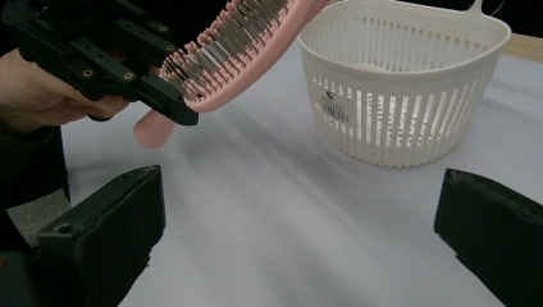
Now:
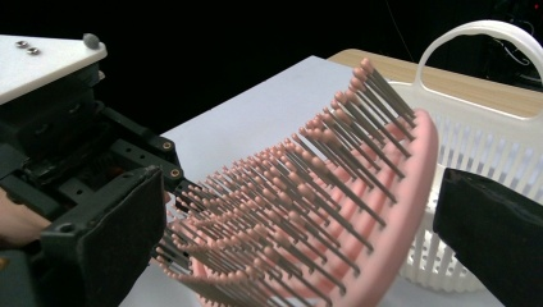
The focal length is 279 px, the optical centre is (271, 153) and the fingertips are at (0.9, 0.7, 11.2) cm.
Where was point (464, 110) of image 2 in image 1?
[412, 11]
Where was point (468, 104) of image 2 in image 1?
[418, 7]
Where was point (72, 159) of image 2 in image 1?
[81, 21]
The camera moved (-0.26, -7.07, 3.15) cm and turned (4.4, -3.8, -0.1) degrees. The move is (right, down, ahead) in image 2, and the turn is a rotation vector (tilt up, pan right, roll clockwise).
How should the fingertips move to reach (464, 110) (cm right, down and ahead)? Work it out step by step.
In image 1: (412, 11)
Lens distortion: small
Without the rotation = (412, 11) rotated by (-4.4, 3.8, 0.1) degrees = (431, 33)
Shift in y = 33 - 110 = -77 px
Pixels from centre = 33 - 153 = -120 px
Depth = (focal length * move down - pixels from centre * move ahead) / shift = (279 * (-7.07) - (-120) * 3.15) / (-77) = (-1972.53 - (-378)) / (-77) = -1594.53 / (-77) = 20.7 cm
Right of the camera: about 14.5 cm
Down from the camera: about -3.2 cm
Offset = (right, down, depth) - fingertips = (14.5, -3.2, 20.7) - (0.9, 0.7, 11.2) = (13.6, -3.9, 9.5) cm
Is that point where the fingertips would close? no
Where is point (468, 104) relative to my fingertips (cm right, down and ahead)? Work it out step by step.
In image 1: (418, 7)
Lens distortion: small
Without the rotation = (418, 7) rotated by (-4.4, 3.8, 0.1) degrees = (437, 29)
Shift in y = 29 - 104 = -75 px
Pixels from centre = 29 - 153 = -124 px
Depth = (focal length * move down - pixels from centre * move ahead) / shift = (279 * (-7.07) - (-124) * 3.15) / (-75) = (-1972.53 - (-390.6)) / (-75) = -1581.93 / (-75) = 21.1 cm
Right of the camera = (x - centre x) * depth / focal length = (468 - 271) * 21.1 / 279 = 14.9 cm
Down from the camera = (y - centre y) * depth / focal length = (104 - 153) * 21.1 / 279 = -3.7 cm
Offset = (right, down, depth) - fingertips = (14.9, -3.7, 21.1) - (0.9, 0.7, 11.2) = (14.0, -4.4, 9.9) cm
Is that point where the fingertips would close? no
